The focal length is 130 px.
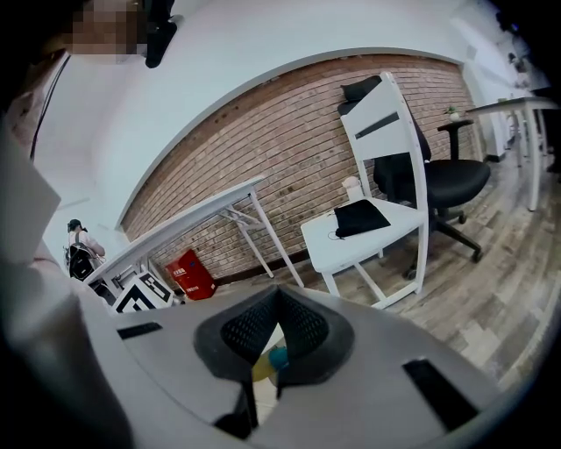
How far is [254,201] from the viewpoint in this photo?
66.3cm

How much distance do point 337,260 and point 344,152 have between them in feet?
2.69

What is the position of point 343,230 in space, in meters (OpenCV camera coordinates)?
(0.200, 0.027, 0.410)

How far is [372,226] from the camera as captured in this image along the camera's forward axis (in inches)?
14.03

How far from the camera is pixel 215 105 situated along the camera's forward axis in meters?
0.69

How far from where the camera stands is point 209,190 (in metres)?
1.00

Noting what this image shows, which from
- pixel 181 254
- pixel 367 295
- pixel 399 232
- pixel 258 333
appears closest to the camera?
pixel 258 333

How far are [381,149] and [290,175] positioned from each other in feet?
2.03

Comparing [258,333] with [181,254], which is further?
[181,254]

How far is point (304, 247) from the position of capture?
1.08 m

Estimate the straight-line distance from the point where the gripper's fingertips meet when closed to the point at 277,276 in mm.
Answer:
1038

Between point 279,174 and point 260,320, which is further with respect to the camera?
point 279,174

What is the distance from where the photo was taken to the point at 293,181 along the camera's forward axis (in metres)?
0.92

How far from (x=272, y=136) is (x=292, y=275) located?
41.01 inches

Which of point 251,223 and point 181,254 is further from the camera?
point 181,254

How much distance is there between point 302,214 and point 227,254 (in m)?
0.79

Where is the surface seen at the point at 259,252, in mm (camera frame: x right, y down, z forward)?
(-195, 267, 1138)

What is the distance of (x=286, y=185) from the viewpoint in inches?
36.84

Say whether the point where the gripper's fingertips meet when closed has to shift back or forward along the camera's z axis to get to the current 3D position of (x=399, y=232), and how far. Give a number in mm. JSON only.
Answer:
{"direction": "forward", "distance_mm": 193}

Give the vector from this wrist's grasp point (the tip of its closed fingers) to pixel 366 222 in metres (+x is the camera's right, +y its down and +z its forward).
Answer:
(0.275, -0.051, 0.271)

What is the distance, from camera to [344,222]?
443 millimetres

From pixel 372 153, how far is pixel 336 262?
450mm

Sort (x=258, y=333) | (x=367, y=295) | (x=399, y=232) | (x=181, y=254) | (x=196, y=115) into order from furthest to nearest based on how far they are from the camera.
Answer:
(x=181, y=254) > (x=196, y=115) > (x=367, y=295) > (x=399, y=232) > (x=258, y=333)

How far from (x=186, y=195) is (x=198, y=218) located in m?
0.83

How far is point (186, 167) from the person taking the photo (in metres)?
0.95

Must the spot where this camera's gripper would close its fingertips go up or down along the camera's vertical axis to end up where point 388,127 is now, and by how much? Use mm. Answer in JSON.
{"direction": "up", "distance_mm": 349}

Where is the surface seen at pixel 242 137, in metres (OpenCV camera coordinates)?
(-0.290, -0.618, 0.851)
